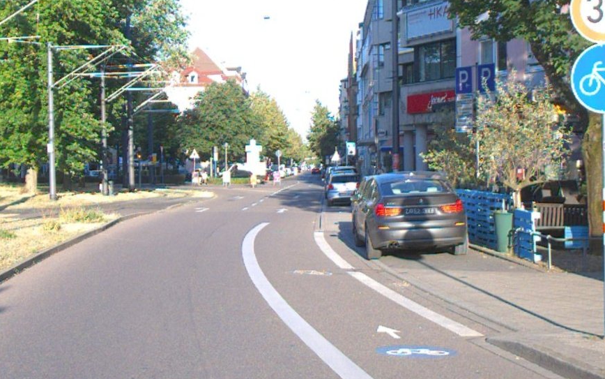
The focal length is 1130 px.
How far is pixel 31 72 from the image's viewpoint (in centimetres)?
5471

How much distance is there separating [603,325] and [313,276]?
690 centimetres

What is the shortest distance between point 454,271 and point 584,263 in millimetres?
2153

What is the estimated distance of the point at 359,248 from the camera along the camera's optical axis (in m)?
23.4

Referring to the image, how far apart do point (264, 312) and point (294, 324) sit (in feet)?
3.41

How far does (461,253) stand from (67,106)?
3746 cm

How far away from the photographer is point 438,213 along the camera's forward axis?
2090cm

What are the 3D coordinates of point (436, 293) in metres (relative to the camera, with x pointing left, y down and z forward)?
(-1.78, 1.32, 15.20)

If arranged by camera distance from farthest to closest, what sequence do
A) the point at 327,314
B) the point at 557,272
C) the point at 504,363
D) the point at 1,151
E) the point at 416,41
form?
the point at 416,41, the point at 1,151, the point at 557,272, the point at 327,314, the point at 504,363

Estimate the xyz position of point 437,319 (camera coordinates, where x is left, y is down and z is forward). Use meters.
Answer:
(-1.48, 1.36, 12.56)

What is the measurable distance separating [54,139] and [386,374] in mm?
44824

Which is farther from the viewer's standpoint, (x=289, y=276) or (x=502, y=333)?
(x=289, y=276)

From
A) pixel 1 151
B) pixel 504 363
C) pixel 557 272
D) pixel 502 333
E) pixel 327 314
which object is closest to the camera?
pixel 504 363

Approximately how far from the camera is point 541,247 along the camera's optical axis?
21282 millimetres

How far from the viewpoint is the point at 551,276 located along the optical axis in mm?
16605

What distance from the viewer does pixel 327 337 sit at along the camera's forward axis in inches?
428

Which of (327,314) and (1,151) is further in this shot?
(1,151)

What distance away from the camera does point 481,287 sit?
15655 mm

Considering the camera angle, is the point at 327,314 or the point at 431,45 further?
the point at 431,45

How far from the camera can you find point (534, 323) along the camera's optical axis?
1194cm

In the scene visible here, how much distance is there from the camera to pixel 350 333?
11156 mm

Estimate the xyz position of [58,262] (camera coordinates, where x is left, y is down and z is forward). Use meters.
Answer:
(4.15, 1.18, 18.94)

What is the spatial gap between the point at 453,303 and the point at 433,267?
488cm
